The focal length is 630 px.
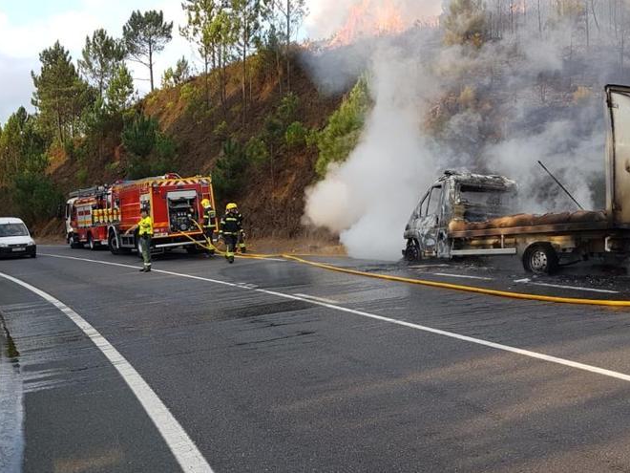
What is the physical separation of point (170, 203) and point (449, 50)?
16.2 meters

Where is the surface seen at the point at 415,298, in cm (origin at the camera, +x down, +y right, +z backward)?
(92, 149, -942)

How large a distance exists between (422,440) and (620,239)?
7.61 metres

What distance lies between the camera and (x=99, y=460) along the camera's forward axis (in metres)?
3.79

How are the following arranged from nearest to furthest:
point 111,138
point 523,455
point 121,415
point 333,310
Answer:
point 523,455, point 121,415, point 333,310, point 111,138

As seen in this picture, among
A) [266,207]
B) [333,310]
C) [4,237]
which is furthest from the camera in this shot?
[266,207]

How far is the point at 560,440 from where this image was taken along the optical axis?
3.70m

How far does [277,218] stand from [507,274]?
1749cm

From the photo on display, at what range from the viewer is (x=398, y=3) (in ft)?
117

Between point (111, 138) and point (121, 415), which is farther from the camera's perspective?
point (111, 138)

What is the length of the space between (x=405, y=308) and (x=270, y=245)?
1815cm

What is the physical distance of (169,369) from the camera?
5.88 metres

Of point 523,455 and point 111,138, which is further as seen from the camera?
point 111,138

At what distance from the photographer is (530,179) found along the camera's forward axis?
18.6 meters

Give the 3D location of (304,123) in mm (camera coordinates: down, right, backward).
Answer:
(-5666, -555, -31872)

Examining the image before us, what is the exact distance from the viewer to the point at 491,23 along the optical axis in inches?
1221

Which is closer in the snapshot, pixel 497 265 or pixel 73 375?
pixel 73 375

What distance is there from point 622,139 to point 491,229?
316 centimetres

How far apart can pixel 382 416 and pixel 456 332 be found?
2.77m

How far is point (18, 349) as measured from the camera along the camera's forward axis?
7.31m

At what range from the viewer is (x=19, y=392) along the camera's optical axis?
543 centimetres

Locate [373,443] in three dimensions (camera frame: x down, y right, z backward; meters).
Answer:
(1.24, 0.35, -3.80)

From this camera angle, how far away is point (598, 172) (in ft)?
58.0
